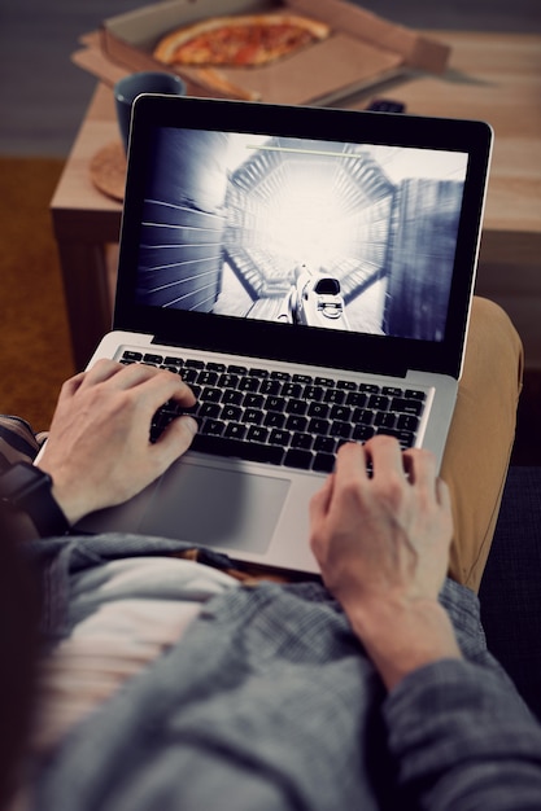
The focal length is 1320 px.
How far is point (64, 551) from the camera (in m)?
1.05
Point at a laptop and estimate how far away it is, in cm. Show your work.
Location: (292, 301)
Endpoints: (218, 549), (347, 110)
Span in the image = sqrt((347 - 218)^2 + (549 - 110)^2) = 458 px
Physical span ≈ 43.5 cm
Depth = focal length * physical span / span in the image = 1320 * 43.5 / 458 = 125.4 cm
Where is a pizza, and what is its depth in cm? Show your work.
Location: (239, 40)
Endpoints: (155, 51), (328, 29)
Span in the image = sqrt((328 - 155)^2 + (51 - 29)^2) = 174 px
Physical span ≈ 23.7 cm
Depth = focal length * physical span / span in the image = 1320 * 23.7 / 174 = 179.8 cm
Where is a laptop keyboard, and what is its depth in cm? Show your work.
Location: (284, 412)
Endpoints: (121, 360), (417, 425)
Span in the image = sqrt((417 - 121)^2 + (425 - 360)^2) = 303 px
Physical span ≈ 28.1 cm
Depth = focal length * physical span / span in the image = 1320 * 28.1 / 303 = 122.4 cm
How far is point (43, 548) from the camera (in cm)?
105.9
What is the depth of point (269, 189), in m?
1.27
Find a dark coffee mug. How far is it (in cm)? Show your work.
Location: (142, 87)
Endpoints: (117, 113), (173, 74)
Span in the image = sqrt((173 - 117)^2 + (113 - 74)^2) = 68 px
Physical span ≈ 7.9 cm
Depth = focal length * physical span / span in the image = 1320 * 7.9 / 68 = 153.4 cm
